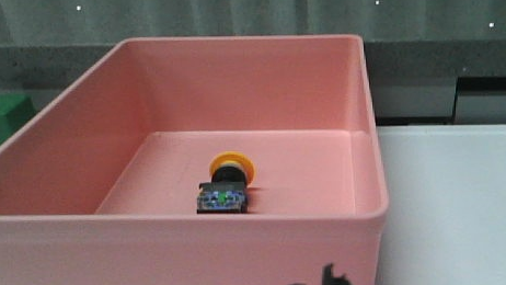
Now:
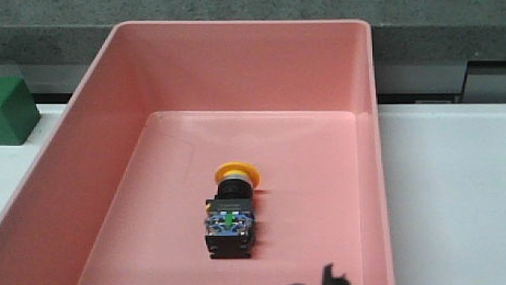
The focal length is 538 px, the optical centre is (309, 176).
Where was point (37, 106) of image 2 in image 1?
hidden
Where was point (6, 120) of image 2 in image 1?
[8, 129]
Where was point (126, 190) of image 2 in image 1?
[120, 189]
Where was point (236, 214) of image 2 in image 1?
[229, 193]
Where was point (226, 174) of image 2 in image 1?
[221, 164]
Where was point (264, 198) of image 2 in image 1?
[258, 194]
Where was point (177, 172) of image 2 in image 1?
[173, 175]
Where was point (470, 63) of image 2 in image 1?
[459, 80]
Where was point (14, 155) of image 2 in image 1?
hidden
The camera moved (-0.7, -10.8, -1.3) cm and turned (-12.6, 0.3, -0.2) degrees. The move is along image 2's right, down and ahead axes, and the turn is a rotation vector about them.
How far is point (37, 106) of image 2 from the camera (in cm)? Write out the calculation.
In image 1: hidden, so can't triangulate
Estimated depth ≈ 59.0 cm
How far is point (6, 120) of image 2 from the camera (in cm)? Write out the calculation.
In image 1: (8, 129)
Lens distortion: small
Corrected for the turn = (8, 129) rotated by (12.6, -0.3, 0.2) degrees = (-9, 4)
Disparity in y = 4 - 120 = -116 px
Pixels from centre = 4 - 176 = -172 px
Depth = (focal length · move down - pixels from centre · move ahead) / disparity = (538 · (-10.8) - (-172) · (-1.3)) / (-116) = (-5810.4 - 223.6) / (-116) = -6034 / (-116) = 52.0 cm
